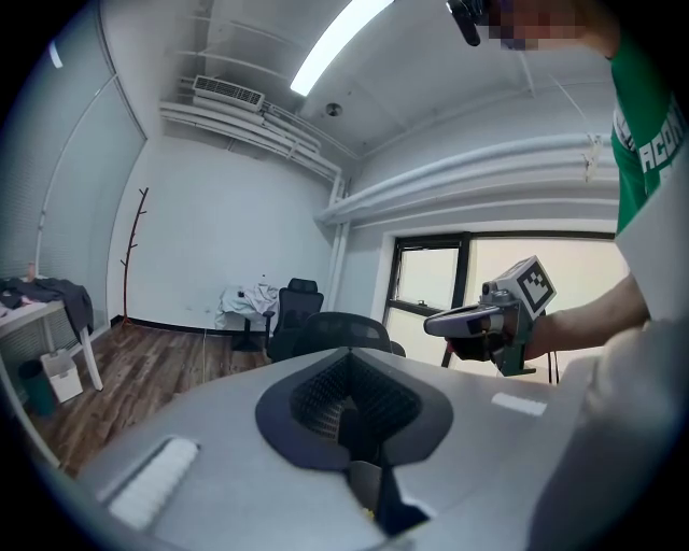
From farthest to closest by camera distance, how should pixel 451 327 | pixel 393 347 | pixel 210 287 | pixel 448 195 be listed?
pixel 210 287, pixel 448 195, pixel 393 347, pixel 451 327

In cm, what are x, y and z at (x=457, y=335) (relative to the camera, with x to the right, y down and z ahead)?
(14.6, 8.5, 18.1)

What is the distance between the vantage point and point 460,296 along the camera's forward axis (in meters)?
1.41

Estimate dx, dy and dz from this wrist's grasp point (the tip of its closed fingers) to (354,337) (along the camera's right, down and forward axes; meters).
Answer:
(0.023, 0.181, 0.438)

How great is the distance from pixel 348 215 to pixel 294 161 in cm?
133.8

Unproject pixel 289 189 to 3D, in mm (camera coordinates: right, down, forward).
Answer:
(-880, -1259, 2281)

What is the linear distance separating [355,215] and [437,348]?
1.87 m

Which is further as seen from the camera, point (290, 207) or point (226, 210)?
point (290, 207)

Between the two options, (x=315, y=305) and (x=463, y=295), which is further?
(x=315, y=305)

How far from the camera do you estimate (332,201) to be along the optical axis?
2231 millimetres

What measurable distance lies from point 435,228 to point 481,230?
470mm

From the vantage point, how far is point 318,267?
266.1 centimetres

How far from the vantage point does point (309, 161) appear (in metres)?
2.08

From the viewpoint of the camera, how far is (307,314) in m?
1.75

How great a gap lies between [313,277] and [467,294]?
2135 mm

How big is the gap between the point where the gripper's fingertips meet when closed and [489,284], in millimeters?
239

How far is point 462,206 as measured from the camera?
1.26 m

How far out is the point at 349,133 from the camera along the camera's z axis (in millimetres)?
2002

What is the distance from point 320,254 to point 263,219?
1.05m

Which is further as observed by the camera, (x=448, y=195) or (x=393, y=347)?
(x=448, y=195)

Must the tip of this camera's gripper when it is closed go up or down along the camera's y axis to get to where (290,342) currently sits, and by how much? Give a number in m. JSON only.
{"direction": "down", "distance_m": 0.198}

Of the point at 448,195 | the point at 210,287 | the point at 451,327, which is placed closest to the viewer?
the point at 451,327

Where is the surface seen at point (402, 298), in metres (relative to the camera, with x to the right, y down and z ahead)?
(0.745, 0.366, 2.074)

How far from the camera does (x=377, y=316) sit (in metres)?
2.05

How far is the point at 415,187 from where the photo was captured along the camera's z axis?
1293mm

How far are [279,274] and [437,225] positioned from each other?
2121 mm

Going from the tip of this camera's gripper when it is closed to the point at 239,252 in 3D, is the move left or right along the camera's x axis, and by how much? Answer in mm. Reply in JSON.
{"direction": "left", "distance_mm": 1441}
